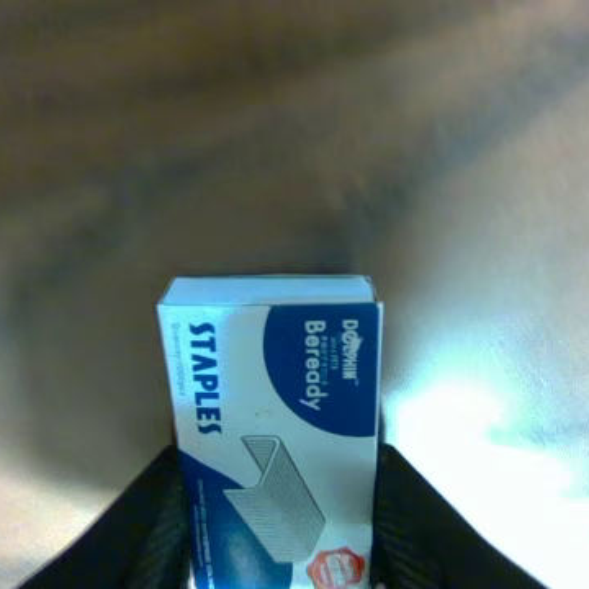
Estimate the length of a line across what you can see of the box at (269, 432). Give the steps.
Physical span ≈ 2.9 cm
Endpoints: (177, 432), (377, 432)
Span in the image = 377 - 177 = 200 px
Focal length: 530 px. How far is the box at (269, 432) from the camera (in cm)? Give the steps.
Depth = focal length · physical span / span in the image = 530 · 2.9 / 200 = 7.7 cm
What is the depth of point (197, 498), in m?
0.082
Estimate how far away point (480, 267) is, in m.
0.085
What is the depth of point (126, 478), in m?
0.097
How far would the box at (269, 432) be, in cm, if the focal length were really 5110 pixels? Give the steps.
Depth = focal length · physical span / span in the image = 5110 · 2.9 / 200 = 74.1 cm
